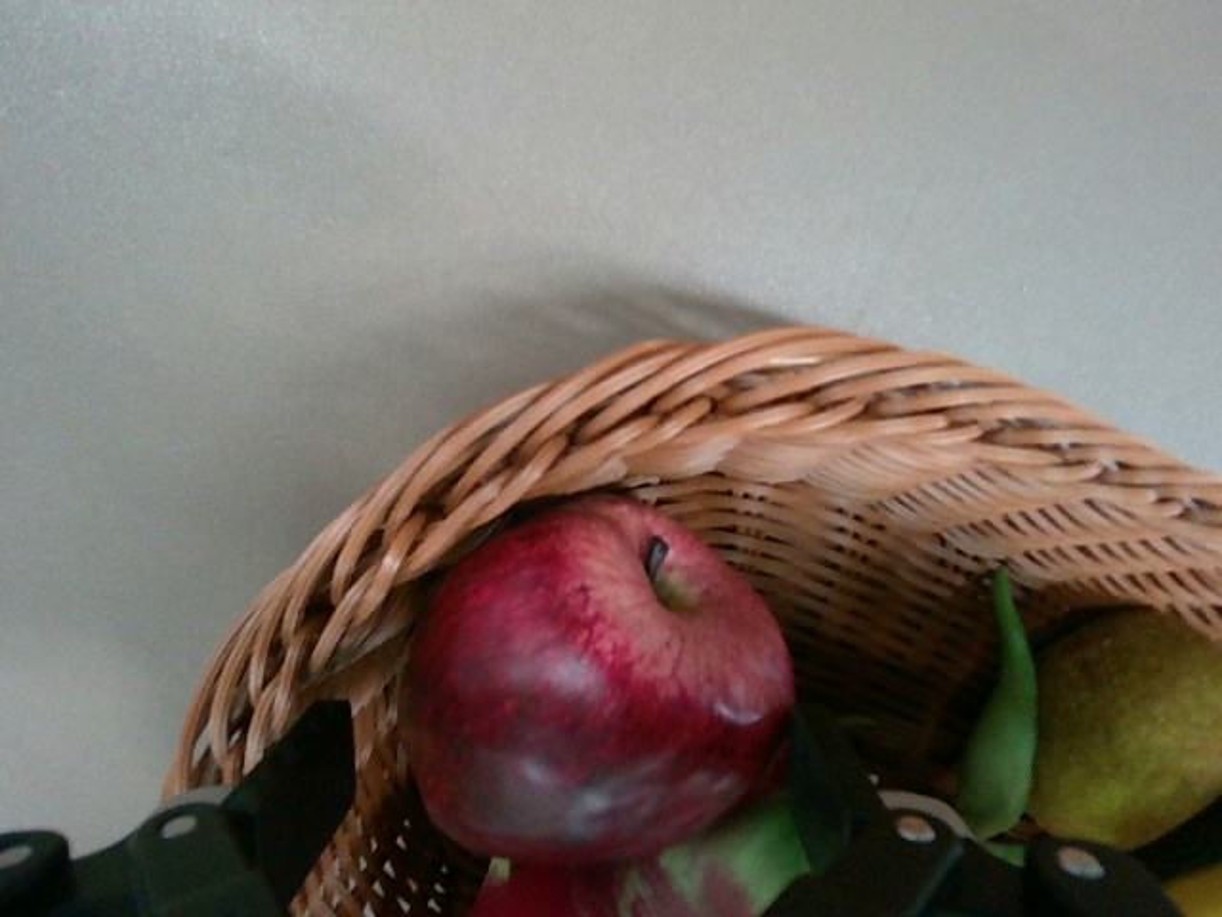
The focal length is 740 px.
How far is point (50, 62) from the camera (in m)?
0.155
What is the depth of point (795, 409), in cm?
13.7
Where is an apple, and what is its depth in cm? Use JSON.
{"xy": [598, 682], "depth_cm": 13.0}
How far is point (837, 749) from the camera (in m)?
0.129
